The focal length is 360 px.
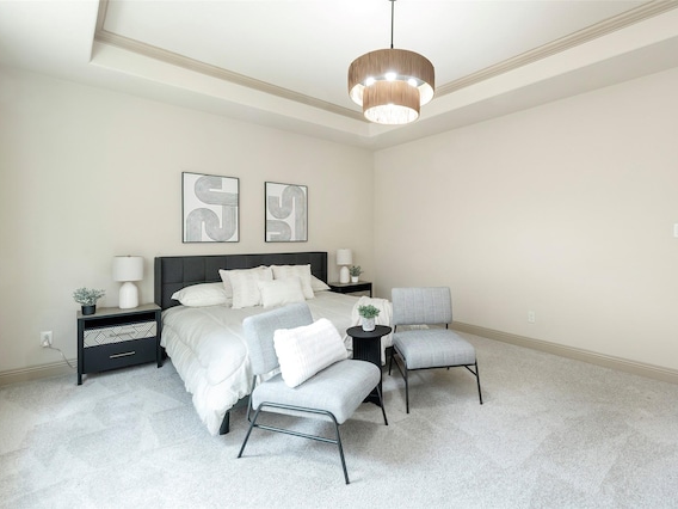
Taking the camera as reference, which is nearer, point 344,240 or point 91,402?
point 91,402

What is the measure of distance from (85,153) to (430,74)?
3293 millimetres

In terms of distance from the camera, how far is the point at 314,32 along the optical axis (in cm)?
306

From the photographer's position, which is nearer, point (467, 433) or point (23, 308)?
point (467, 433)

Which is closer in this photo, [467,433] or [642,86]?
[467,433]

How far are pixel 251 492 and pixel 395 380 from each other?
1.69 meters

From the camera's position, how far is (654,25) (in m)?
2.66

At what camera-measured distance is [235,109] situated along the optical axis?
4.17 meters

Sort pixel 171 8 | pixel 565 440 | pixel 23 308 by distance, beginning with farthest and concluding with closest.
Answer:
pixel 23 308 → pixel 171 8 → pixel 565 440

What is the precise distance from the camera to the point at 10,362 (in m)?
3.32

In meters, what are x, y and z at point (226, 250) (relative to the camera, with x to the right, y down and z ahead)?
(-1.37, -0.05, 4.49)

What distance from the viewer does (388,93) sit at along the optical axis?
2335mm

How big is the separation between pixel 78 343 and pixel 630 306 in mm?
5035

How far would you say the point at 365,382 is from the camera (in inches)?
88.9

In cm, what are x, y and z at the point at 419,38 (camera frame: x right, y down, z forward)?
(70, -187, 312)

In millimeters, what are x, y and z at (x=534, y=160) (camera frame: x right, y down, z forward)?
(2216, -1062, 4014)

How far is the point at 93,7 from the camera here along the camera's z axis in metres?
2.44

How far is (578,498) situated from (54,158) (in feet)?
15.3

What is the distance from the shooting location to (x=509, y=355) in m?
3.87

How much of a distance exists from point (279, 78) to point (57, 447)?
3.64 m

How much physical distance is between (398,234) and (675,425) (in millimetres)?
3854

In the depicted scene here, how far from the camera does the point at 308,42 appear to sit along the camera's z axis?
10.5 feet

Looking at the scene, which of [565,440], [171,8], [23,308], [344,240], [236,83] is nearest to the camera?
[565,440]
